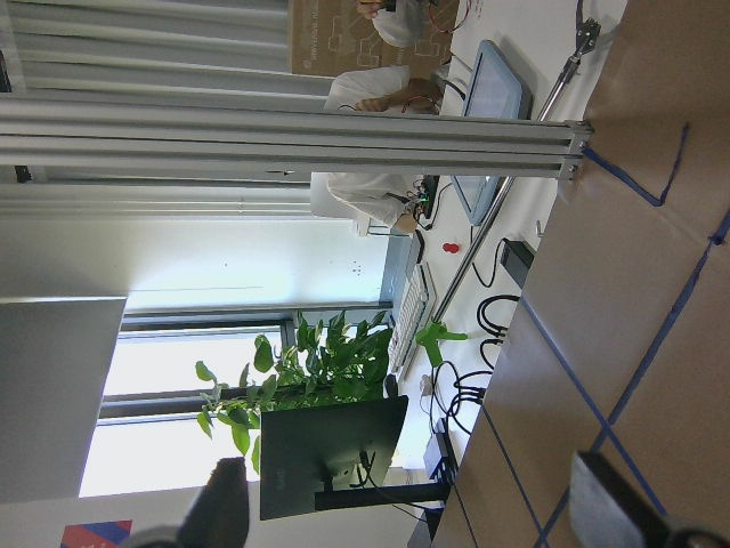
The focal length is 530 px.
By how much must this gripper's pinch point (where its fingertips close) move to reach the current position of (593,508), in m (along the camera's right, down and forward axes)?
(0.044, -0.001, -0.029)

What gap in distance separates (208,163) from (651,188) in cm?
45.1

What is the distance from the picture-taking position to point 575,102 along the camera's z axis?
76.2 centimetres

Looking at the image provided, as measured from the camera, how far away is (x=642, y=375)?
54.7cm

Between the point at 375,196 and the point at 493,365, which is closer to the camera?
the point at 493,365

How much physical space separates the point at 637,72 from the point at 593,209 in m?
0.153

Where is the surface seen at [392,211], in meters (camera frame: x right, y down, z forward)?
(0.073, -0.201, 1.799)

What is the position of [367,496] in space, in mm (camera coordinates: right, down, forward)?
(-8, 528, 1236)

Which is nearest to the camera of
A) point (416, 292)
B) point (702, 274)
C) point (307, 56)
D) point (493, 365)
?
point (702, 274)

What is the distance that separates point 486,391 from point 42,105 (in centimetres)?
74.9

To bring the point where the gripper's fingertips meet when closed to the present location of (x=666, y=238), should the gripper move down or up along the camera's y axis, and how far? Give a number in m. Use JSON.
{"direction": "up", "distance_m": 0.092}

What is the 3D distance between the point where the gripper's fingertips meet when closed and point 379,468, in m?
1.200

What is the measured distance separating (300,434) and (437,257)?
532 millimetres

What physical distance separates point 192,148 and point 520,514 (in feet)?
2.285

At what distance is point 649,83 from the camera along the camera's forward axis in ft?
1.723

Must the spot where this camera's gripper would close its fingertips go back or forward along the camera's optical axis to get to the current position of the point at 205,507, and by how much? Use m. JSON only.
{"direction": "back", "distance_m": 0.043}

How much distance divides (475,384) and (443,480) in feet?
1.071

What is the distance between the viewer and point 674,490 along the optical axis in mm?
507

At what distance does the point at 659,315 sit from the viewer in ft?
1.707

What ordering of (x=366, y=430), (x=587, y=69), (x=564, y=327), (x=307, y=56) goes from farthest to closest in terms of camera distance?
1. (x=307, y=56)
2. (x=366, y=430)
3. (x=587, y=69)
4. (x=564, y=327)

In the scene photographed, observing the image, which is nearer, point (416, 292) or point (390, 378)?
point (416, 292)

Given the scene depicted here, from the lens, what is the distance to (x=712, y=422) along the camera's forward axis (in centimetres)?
46.4

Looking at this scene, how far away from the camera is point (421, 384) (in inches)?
56.50

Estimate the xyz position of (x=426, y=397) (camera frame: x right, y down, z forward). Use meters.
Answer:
(0.147, 0.342, 1.419)

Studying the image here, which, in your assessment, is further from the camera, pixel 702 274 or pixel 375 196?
pixel 375 196

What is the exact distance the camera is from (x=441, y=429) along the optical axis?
131.1 cm

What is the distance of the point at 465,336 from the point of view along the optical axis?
116.2cm
